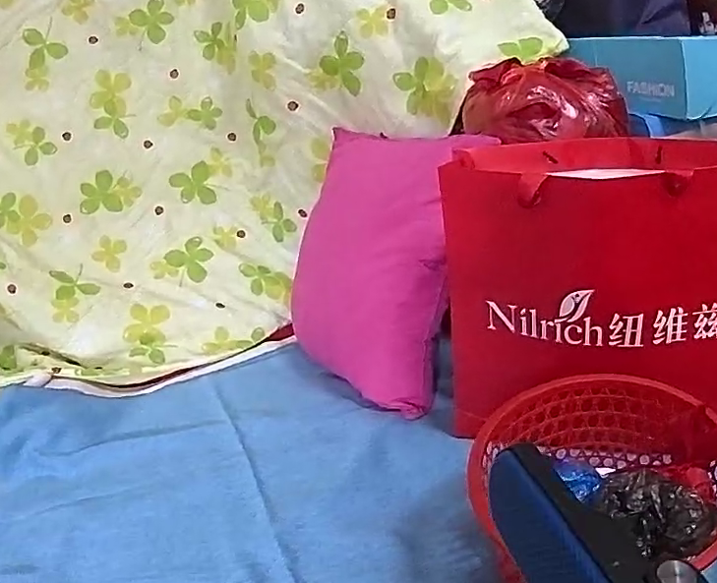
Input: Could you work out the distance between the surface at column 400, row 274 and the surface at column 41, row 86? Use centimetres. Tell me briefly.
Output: Looks like 86.5 centimeters.
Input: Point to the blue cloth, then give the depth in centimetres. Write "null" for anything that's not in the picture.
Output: column 196, row 565, 56.3 centimeters
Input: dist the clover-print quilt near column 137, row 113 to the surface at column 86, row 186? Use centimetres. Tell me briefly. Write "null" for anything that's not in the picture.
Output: Looks like 18.6 centimeters.
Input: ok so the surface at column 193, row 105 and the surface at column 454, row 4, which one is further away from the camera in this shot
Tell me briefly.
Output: The surface at column 193, row 105 is deeper.
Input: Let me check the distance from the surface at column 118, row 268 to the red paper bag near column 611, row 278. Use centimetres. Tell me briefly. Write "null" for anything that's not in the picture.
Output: approx 95.2 centimeters
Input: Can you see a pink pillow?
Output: Yes
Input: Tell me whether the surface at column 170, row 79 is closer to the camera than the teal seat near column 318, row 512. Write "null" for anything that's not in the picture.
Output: null
